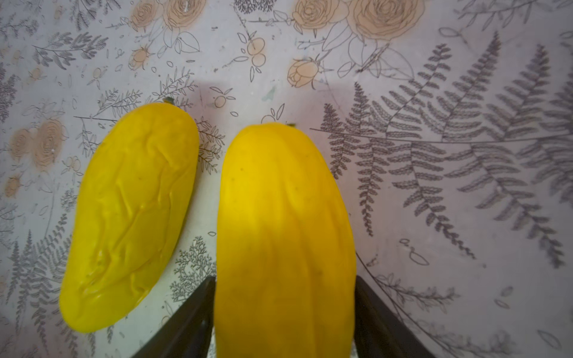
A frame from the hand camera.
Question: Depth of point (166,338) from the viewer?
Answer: 0.061 meters.

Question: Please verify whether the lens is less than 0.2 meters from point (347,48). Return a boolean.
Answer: True

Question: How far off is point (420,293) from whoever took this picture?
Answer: 0.093 meters.

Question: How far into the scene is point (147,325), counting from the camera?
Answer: 0.131 meters.

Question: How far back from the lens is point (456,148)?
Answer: 0.096 meters.

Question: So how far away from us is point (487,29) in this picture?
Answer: 0.099 meters.

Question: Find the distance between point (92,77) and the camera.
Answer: 0.177 meters.

